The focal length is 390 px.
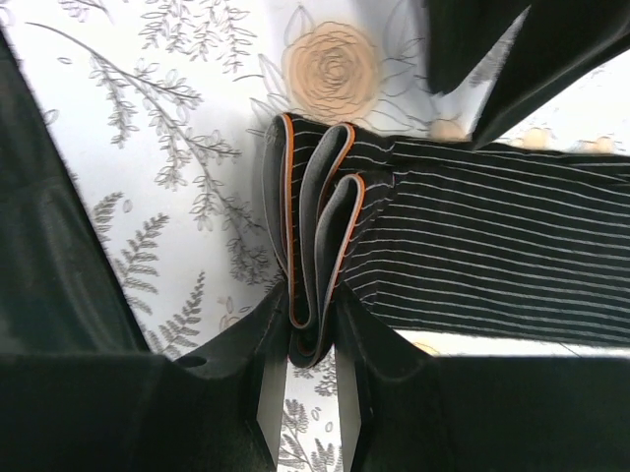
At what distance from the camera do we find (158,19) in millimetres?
146

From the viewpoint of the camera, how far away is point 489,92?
0.13 meters

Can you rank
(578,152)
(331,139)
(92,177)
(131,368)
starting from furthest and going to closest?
(578,152), (92,177), (331,139), (131,368)

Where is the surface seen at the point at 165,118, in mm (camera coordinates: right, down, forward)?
(-60, -49, 153)

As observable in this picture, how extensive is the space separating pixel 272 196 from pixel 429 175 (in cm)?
7.0

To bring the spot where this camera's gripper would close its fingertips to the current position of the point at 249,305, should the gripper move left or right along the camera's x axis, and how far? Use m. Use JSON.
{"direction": "left", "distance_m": 0.028}

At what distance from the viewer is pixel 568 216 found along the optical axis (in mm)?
180

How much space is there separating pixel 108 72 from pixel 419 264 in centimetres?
14.9

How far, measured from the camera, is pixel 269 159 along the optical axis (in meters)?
0.15

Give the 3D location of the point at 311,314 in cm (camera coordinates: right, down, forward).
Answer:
(-0.1, 2.5, 13.0)

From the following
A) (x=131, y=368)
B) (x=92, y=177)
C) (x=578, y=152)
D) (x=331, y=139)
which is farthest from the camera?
(x=578, y=152)

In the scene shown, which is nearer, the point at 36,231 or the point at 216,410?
the point at 216,410

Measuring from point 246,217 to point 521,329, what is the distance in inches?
5.53

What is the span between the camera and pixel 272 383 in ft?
0.30

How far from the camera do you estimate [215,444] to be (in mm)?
56

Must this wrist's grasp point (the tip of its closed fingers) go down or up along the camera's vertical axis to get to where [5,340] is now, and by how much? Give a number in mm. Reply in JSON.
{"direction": "down", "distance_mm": 23}

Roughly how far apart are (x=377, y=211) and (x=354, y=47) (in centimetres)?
6.8

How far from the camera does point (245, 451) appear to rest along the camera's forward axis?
0.07 metres

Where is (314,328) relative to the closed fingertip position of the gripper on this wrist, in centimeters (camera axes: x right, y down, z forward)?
(0.1, 1.1, -1.6)

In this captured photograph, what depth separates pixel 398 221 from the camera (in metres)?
0.17

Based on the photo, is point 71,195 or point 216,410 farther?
point 71,195

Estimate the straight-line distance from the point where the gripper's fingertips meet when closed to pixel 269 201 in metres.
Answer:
0.04

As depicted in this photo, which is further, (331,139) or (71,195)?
(71,195)

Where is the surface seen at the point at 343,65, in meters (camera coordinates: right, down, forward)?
(0.011, -0.072, 0.159)

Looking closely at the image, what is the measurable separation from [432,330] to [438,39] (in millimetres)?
124

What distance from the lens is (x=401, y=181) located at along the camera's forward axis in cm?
16.7

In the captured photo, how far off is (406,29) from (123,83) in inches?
4.56
